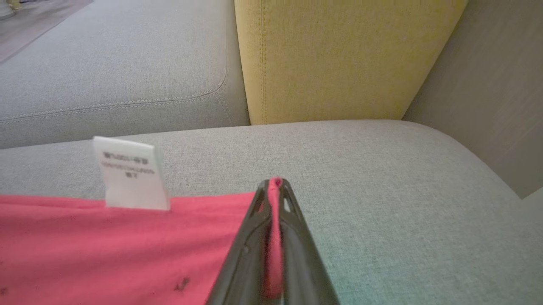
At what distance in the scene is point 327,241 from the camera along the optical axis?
0.158 m

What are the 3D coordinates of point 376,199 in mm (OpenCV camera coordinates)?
(94, 27, 187)

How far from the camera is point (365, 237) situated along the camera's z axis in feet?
0.531

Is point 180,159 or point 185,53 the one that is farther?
point 185,53

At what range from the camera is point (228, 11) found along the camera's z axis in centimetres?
68.9

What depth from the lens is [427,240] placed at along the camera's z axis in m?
0.163

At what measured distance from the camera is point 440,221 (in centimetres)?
17.6

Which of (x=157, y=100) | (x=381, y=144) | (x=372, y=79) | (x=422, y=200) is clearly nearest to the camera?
(x=422, y=200)

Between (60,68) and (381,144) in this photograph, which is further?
(60,68)

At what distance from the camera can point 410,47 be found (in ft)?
0.940

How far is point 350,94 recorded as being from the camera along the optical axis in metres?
0.330

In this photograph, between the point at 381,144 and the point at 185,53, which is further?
the point at 185,53

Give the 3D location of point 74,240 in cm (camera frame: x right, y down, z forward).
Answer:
(-12.8, 4.6, 13.1)

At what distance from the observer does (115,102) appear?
345mm

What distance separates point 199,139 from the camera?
248 mm

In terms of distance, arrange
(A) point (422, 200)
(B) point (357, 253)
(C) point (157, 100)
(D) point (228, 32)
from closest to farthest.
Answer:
(B) point (357, 253) < (A) point (422, 200) < (C) point (157, 100) < (D) point (228, 32)

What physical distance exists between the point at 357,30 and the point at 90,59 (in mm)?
472

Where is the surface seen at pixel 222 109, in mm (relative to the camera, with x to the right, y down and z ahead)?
(-94, -115, 395)

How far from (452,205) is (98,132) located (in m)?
0.504

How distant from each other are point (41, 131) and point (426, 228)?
560 mm

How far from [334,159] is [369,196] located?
0.053 metres

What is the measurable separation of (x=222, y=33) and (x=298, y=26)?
36.9 cm
